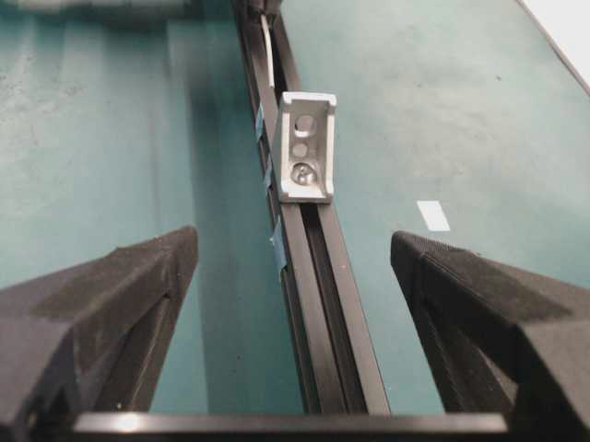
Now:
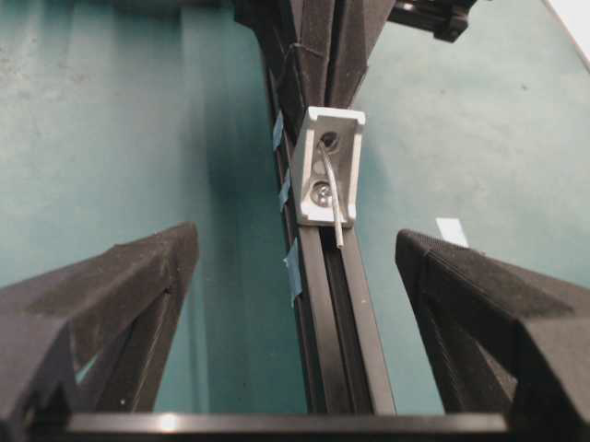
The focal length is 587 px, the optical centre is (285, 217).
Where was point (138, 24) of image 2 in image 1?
[127, 39]
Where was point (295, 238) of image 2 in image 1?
[278, 216]
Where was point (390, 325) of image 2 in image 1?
[376, 299]
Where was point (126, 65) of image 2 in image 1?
[116, 76]
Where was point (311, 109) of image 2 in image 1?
[285, 94]
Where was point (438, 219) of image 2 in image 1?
[418, 202]
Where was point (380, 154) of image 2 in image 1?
[361, 145]
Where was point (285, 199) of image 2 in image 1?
[268, 183]
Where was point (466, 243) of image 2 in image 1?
[447, 223]
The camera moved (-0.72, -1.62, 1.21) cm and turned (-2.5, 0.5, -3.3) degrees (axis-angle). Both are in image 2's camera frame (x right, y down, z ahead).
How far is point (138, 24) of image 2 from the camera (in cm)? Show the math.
In image 1: (127, 39)
Lens distortion: small
With the camera's turn undone = (127, 39) rotated by (2.5, -0.5, 3.3) degrees = (131, 1)
Parallax in y = 1 - 24 = -23 px
Pixels from centre = 1 - 217 = -216 px
Depth = (focal length * move down - pixels from centre * move ahead) / parallax = (587 * (-1.62) - (-216) * 1.21) / (-23) = (-950.94 - (-261.36)) / (-23) = -689.58 / (-23) = 30.0 cm
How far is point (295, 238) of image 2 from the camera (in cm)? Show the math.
In image 1: (278, 216)
Lens distortion: small
With the camera's turn undone = (278, 216) rotated by (2.5, -0.5, 3.3) degrees = (274, 190)
Parallax in y = 190 - 238 = -48 px
Pixels from centre = 190 - 217 = -27 px
Depth = (focal length * move down - pixels from centre * move ahead) / parallax = (587 * (-1.62) - (-27) * 1.21) / (-48) = (-950.94 - (-32.67)) / (-48) = -918.27 / (-48) = 19.1 cm
